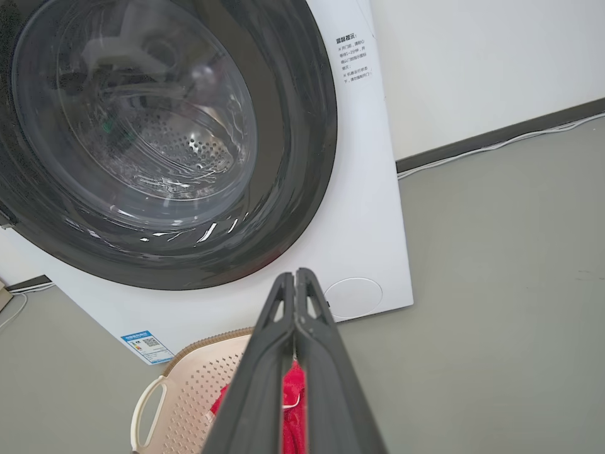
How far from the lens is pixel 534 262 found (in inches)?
25.65

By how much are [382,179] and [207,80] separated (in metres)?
0.283

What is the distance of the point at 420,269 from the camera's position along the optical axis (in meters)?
0.727

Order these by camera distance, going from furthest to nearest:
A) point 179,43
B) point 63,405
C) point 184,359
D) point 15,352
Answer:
point 15,352, point 63,405, point 184,359, point 179,43

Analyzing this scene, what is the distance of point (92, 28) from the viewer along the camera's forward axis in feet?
1.205

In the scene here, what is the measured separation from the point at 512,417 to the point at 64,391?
1.001 meters

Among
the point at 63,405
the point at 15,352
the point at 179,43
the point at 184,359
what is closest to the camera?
the point at 179,43

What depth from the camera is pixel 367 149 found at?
1.484ft

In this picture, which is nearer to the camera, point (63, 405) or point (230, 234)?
point (230, 234)

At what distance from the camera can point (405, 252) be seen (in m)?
0.575

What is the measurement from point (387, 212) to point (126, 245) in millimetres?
436

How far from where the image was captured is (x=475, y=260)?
0.703 m

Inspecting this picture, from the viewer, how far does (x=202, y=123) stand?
1.480ft

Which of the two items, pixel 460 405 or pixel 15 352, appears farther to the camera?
pixel 15 352

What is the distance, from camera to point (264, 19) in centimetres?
34.4

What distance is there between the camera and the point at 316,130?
41.1 cm

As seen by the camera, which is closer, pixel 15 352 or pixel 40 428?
pixel 40 428

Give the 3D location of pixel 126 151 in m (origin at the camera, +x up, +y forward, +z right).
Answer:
(0.117, 0.473, -0.272)

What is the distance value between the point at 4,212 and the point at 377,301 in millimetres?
663

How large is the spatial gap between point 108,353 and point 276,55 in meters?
0.871

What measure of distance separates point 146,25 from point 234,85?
4.66 inches

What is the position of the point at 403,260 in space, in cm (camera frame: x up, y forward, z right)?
(-6.3, 58.3, 18.9)

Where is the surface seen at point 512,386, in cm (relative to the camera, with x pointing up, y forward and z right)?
(-25.5, 47.8, 33.7)
